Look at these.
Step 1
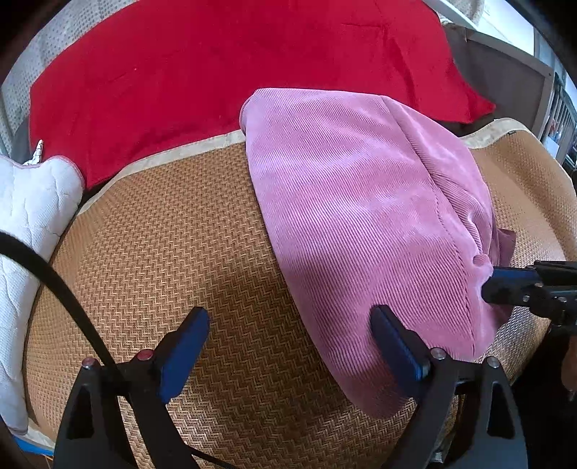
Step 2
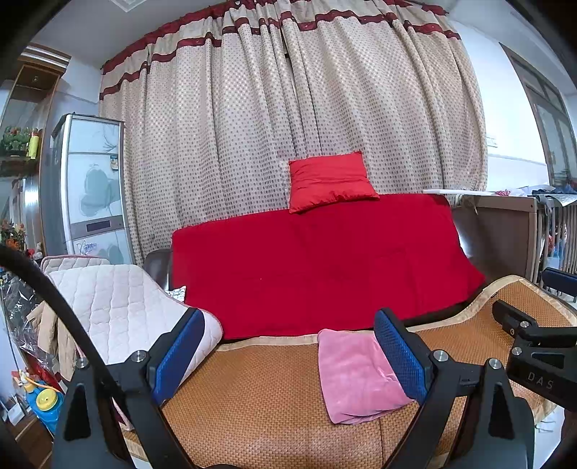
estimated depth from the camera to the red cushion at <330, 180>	1077mm.
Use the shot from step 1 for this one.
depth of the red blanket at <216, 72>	349mm.
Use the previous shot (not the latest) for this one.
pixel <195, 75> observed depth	344mm.
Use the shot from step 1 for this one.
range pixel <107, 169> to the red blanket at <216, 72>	326mm.
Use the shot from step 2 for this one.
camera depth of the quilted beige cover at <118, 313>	670mm.
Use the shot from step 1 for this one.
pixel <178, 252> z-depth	215mm.
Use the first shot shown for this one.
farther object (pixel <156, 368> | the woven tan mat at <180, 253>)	The woven tan mat at <180, 253>.
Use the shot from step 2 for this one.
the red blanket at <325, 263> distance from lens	909mm.
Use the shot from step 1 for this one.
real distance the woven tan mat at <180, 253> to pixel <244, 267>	75mm.
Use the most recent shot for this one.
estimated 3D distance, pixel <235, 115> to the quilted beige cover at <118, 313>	1216mm.
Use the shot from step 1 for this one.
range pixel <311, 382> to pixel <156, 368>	116mm.
